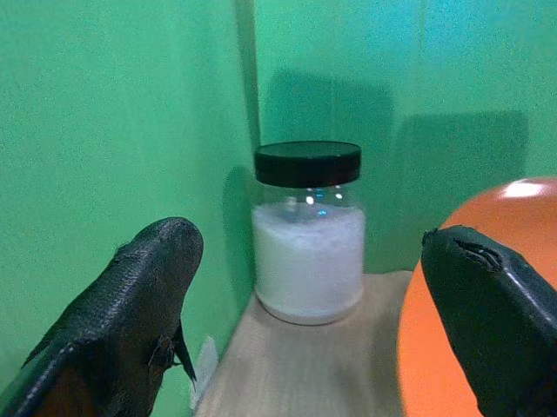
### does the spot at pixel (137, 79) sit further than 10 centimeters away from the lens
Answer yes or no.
Yes

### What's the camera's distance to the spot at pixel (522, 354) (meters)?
0.064 meters

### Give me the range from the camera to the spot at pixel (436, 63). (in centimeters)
35.4 centimeters

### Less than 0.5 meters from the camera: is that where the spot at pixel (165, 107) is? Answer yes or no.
Yes

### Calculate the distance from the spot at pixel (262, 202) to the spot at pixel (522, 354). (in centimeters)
29.1 centimeters

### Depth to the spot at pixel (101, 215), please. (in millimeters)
173 millimeters

